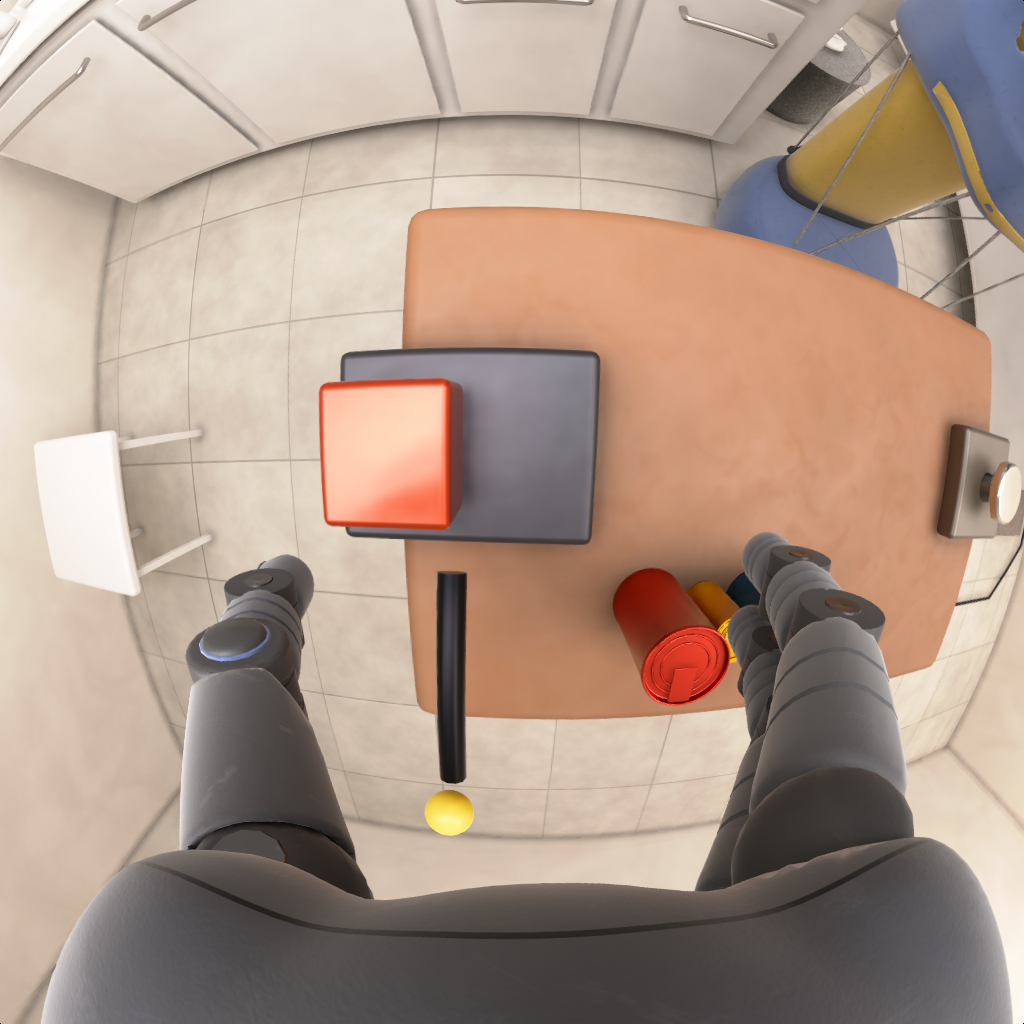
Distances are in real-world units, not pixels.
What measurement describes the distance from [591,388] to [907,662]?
18.36 inches

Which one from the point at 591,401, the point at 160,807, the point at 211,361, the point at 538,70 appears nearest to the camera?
the point at 591,401

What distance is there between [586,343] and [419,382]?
0.122 metres

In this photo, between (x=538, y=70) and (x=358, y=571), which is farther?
(x=358, y=571)

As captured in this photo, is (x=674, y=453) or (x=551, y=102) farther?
(x=551, y=102)

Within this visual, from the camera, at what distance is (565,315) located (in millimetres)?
260

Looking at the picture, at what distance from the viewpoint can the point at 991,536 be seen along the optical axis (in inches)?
10.20

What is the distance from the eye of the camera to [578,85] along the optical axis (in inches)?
25.02

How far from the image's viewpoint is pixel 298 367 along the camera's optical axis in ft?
3.329

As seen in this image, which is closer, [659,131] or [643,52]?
[643,52]

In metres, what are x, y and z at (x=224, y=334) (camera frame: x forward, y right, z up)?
(0.990, -0.825, 0.509)

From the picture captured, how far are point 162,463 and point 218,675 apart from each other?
148.3 centimetres

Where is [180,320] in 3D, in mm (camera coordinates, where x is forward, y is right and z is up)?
(975, -1017, 588)

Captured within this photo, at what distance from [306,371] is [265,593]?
1091mm

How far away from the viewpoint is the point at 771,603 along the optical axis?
0.107 meters

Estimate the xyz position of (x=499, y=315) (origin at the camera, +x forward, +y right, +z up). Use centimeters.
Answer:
(26.1, -0.8, 12.6)

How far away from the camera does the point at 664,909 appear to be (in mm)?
23

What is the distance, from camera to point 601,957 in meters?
0.017

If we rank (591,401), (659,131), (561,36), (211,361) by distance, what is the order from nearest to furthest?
(591,401)
(561,36)
(659,131)
(211,361)

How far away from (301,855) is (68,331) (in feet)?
5.901

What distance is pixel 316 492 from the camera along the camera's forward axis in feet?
3.591

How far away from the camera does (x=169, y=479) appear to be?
1.096m

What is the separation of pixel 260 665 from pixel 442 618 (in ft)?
0.456
